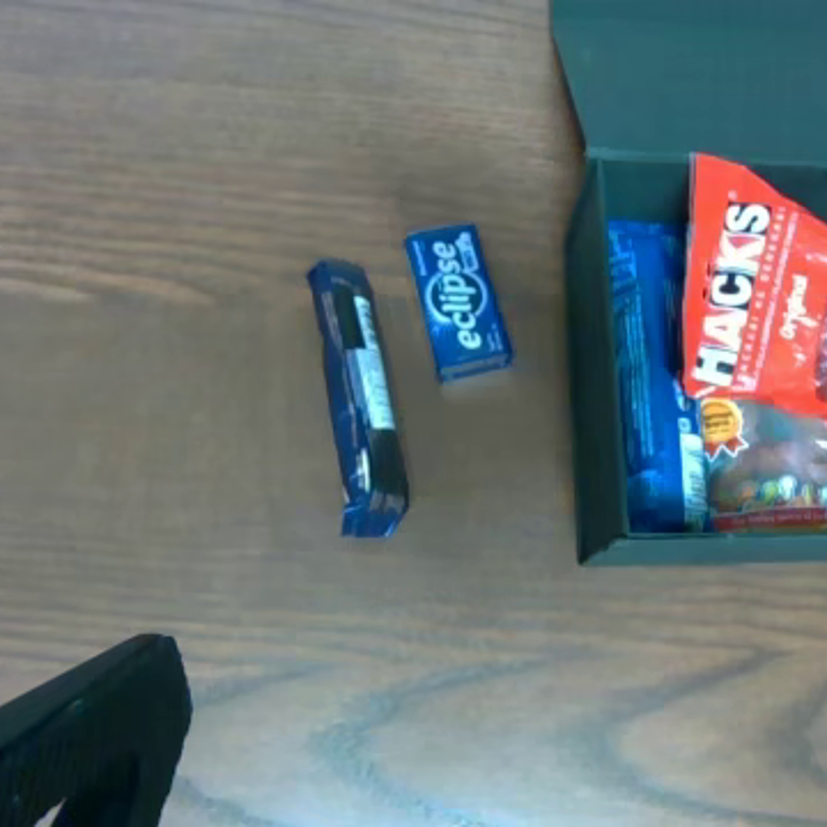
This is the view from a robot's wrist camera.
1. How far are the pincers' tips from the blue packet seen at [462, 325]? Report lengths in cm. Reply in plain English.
The Euclidean distance from the gripper fingertips to the blue packet seen at [462, 325] is 29.2 centimetres.
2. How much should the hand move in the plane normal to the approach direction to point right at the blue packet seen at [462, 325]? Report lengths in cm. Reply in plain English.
Aligning the claw with the blue packet seen at [462, 325] in the gripper frame takes 3.0 centimetres to the left and 5.3 centimetres down.
